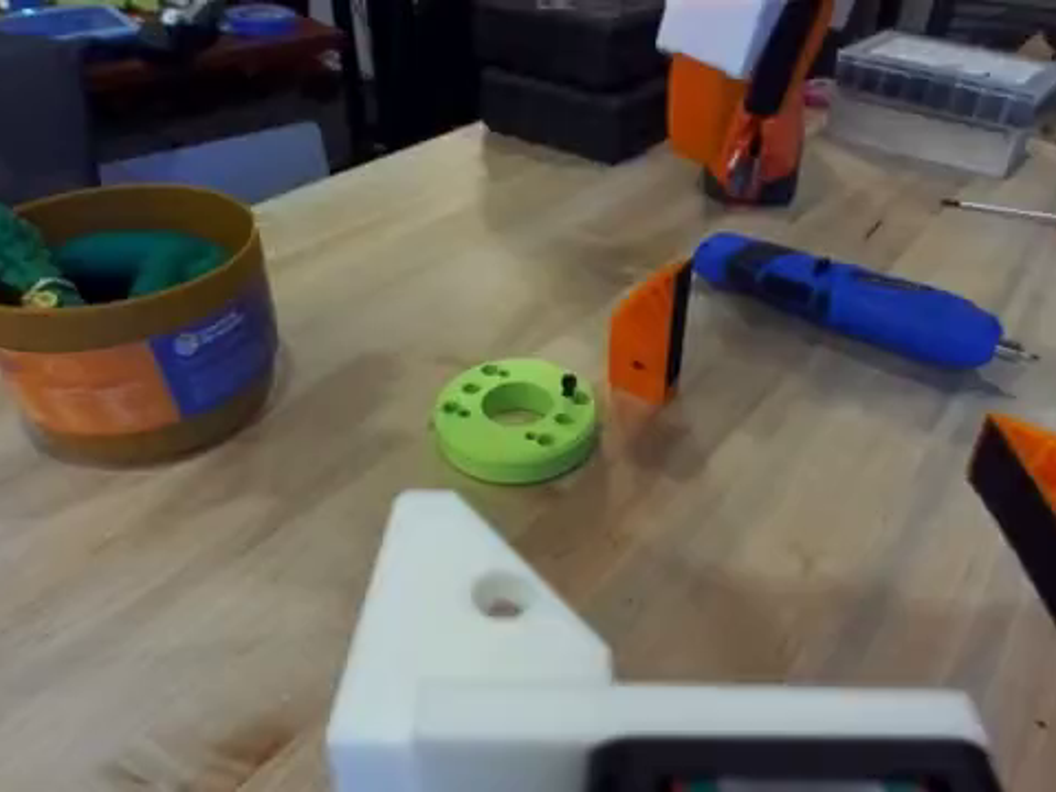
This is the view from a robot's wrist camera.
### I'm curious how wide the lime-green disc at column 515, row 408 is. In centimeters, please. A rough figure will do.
8

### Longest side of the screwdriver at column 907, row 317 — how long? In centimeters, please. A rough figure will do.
23

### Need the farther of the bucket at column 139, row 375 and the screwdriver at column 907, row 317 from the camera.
screwdriver

